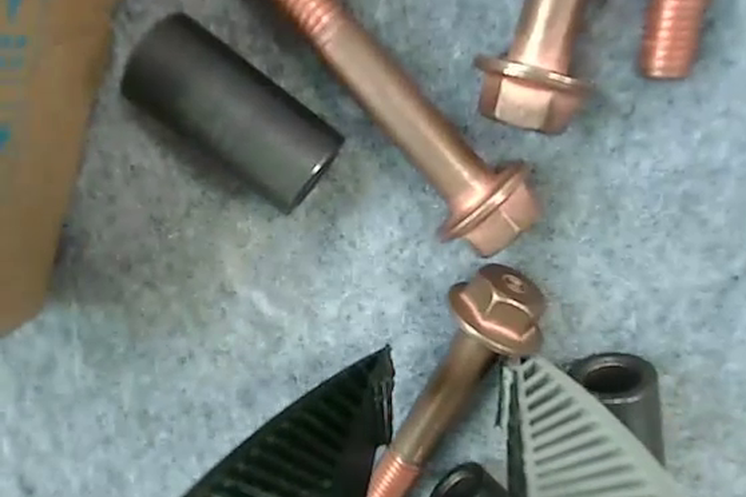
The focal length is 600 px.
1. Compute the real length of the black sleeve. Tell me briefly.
close to 0.035m
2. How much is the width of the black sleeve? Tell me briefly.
I'd say 0.015m.
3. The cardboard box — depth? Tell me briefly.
Around 0.097m.
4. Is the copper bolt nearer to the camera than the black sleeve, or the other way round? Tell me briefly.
The black sleeve is nearer.
